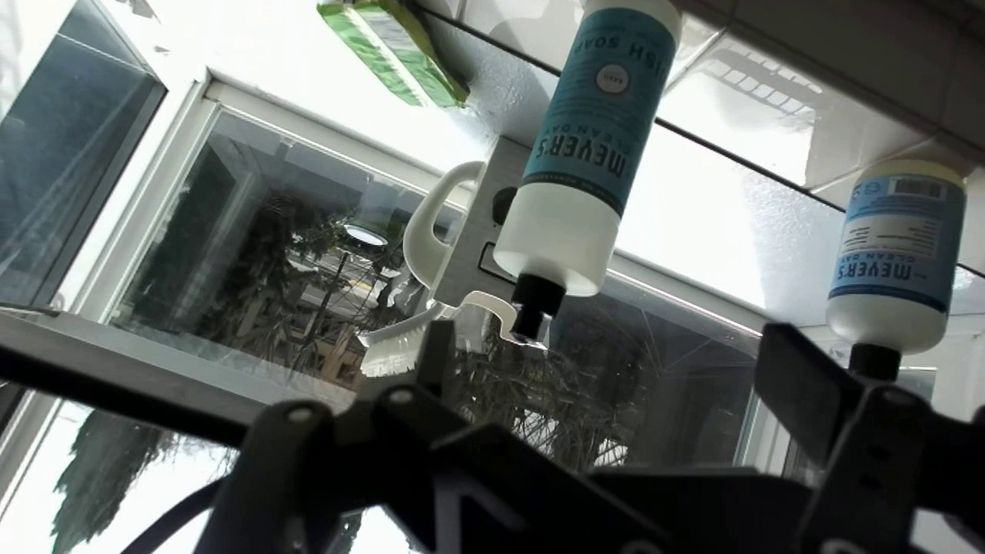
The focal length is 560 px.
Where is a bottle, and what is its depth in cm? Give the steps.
Location: (585, 130)
Edges: (533, 150), (632, 183)
Size in pixels = √((632 − 533)² + (183 − 150)²) = 104 px
True size ≈ 6.0 cm
Depth = focal length × true size / size in pixels = 560 × 6.0 / 104 = 32.3 cm
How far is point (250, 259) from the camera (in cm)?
73.6
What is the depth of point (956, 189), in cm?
36.8
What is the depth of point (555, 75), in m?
0.432
